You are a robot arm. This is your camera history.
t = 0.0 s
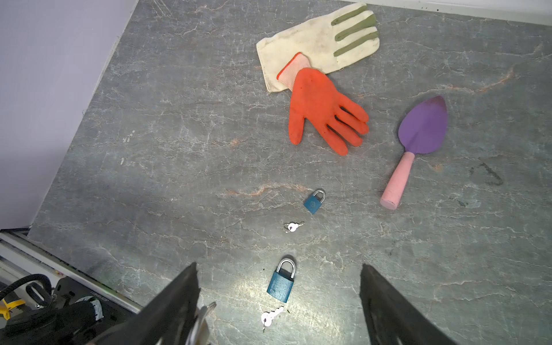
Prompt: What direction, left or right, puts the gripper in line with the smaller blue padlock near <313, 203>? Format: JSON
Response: {"value": "right"}

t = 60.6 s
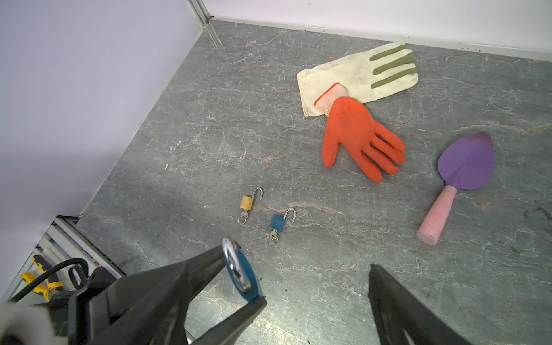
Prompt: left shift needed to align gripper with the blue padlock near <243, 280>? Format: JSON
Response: {"value": true}

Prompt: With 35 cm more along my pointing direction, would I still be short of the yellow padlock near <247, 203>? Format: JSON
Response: {"value": false}

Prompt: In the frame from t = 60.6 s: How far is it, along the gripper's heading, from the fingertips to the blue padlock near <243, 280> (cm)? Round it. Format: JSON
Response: {"value_cm": 2}

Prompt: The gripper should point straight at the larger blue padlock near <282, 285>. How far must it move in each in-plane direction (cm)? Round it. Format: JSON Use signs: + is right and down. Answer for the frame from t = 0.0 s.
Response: {"right_cm": 1, "down_cm": 23}

